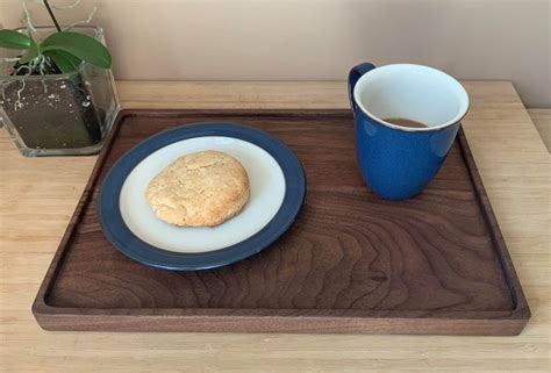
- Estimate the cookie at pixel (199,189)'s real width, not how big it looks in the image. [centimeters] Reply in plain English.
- The cookie at pixel (199,189): about 9.0 cm.
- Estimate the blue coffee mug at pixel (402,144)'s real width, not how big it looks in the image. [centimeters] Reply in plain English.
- The blue coffee mug at pixel (402,144): about 9.2 cm.
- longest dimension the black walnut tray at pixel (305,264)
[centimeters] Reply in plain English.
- It's 37.8 cm long.
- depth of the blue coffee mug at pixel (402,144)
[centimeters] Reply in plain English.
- The blue coffee mug at pixel (402,144) sits about 67.5 cm away.
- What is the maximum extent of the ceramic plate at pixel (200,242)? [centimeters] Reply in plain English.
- Looks like 18.5 cm.
